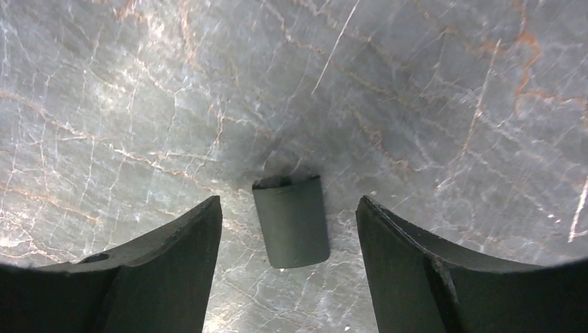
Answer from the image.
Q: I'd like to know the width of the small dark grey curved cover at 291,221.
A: 38 millimetres.
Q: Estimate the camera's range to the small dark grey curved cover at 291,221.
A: 173 millimetres.
